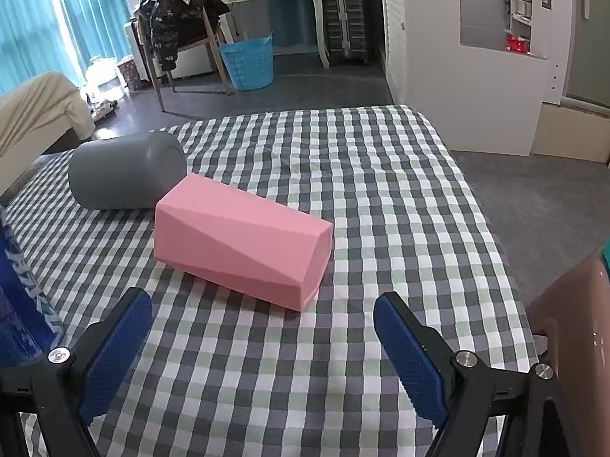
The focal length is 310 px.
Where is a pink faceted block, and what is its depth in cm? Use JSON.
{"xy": [245, 242], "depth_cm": 16.0}
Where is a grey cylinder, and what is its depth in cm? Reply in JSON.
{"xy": [130, 172], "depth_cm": 24.0}
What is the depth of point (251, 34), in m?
2.38
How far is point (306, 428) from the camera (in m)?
0.12
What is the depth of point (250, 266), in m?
0.16
